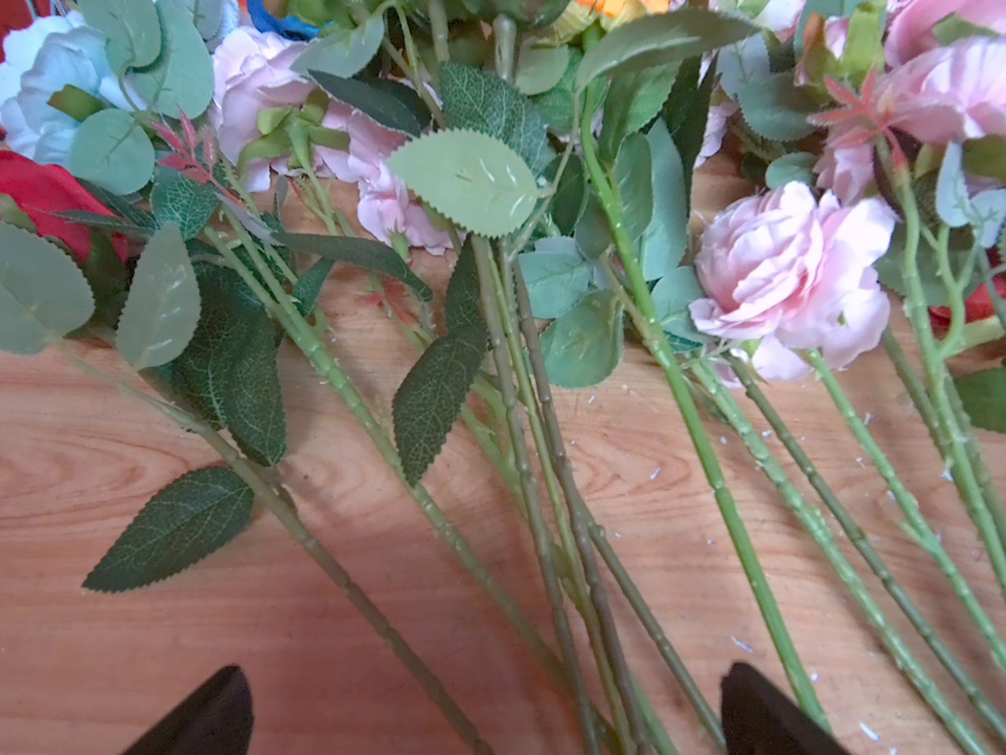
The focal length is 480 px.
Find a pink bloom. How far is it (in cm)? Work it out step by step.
Position in the image: (789, 255)
Opposite edges: (784, 347), (805, 186)
Span in pixels = √((805 − 784)² + (347 − 186)²) = 162 px
Actual span ≈ 5.6 cm
Depth = focal length × actual span / span in pixels = 480 × 5.6 / 162 = 16.6 cm
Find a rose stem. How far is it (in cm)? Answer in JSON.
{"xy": [651, 329], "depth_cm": 16.3}
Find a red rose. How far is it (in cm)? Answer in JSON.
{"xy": [44, 189], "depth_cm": 17.8}
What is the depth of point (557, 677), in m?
0.14
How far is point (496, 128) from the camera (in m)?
0.15
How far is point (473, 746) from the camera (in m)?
0.13
